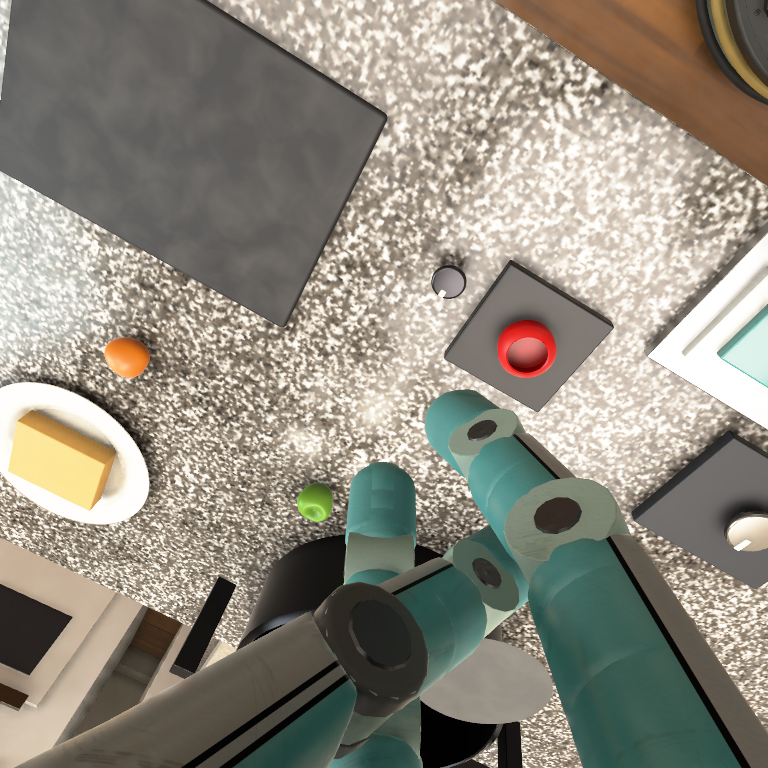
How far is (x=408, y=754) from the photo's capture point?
0.097 meters

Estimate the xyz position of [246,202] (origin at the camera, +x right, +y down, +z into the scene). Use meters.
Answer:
(-0.144, -0.190, 0.562)

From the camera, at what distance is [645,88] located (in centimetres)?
109.9

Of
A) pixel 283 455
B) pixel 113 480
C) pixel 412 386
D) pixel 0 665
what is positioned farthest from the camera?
pixel 0 665

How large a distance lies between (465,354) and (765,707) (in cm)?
78.8

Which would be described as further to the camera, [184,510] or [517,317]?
[184,510]

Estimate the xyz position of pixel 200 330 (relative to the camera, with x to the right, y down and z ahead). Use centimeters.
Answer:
(-22.7, -6.6, 66.3)

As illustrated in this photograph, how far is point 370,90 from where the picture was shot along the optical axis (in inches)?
19.74

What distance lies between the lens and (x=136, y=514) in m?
0.853

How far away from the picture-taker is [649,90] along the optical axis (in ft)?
3.608

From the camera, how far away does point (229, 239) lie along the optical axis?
1.921 feet

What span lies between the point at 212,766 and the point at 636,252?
1.901 ft

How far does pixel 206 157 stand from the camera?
0.545m

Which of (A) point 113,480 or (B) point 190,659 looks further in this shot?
(A) point 113,480

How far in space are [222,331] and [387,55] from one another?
353 millimetres

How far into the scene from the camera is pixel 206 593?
0.928 m

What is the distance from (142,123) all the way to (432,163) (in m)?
0.294

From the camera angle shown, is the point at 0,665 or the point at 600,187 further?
the point at 0,665

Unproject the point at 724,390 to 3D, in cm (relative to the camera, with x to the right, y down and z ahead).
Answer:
(36.7, 0.7, 57.8)

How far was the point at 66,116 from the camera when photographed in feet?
1.793

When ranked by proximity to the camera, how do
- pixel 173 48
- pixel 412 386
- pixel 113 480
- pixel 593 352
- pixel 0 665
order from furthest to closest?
pixel 0 665 > pixel 113 480 > pixel 412 386 > pixel 593 352 > pixel 173 48

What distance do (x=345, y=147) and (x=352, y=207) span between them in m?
0.060

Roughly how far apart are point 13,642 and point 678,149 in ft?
6.778
